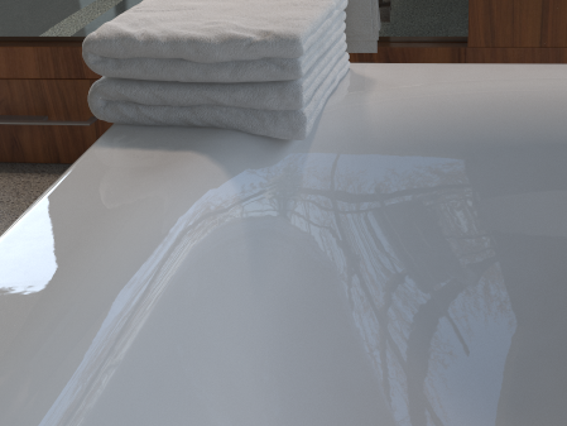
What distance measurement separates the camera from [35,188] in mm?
2709

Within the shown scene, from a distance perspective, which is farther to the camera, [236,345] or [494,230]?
[494,230]

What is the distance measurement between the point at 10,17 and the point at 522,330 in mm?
1710

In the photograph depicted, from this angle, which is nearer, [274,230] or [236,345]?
[236,345]

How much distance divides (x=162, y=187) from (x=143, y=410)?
34cm

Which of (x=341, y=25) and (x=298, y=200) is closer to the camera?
(x=298, y=200)

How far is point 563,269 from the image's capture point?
1.56m

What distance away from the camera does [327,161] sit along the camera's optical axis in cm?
150

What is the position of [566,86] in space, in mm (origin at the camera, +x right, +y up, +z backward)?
(398, 178, -1582)

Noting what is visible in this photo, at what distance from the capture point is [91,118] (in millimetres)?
2776

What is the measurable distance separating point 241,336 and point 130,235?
0.20 metres

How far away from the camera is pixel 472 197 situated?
61.0 inches

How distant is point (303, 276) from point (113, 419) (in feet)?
1.65

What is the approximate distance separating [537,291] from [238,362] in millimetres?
505

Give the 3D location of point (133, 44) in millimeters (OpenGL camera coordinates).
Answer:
(-193, 216, -1444)

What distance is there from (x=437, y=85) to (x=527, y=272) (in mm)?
295

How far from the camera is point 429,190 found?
5.05 ft

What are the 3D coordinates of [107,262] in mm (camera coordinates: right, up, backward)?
(-176, -50, -1122)

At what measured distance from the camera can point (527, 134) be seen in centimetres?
155

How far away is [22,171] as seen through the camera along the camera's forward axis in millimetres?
2828

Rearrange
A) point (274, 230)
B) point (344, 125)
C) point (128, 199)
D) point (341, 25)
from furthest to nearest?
point (341, 25) → point (344, 125) → point (274, 230) → point (128, 199)

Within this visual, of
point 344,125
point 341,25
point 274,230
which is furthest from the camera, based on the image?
point 341,25

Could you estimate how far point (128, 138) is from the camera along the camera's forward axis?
1458 millimetres
